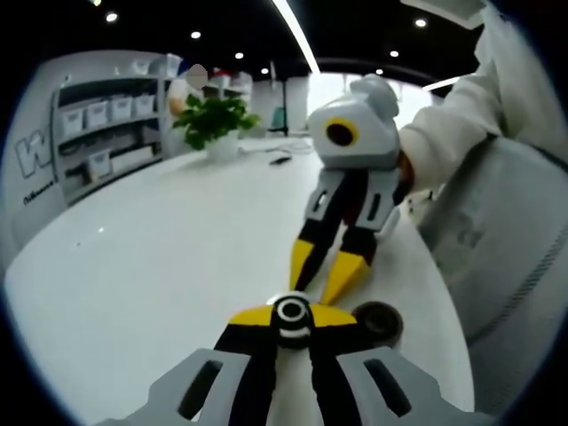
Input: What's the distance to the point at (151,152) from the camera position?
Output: 1.97 m
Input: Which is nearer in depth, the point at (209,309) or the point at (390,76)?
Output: the point at (209,309)
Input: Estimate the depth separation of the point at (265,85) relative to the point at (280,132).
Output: 1.99 m
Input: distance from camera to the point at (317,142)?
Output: 0.16 m
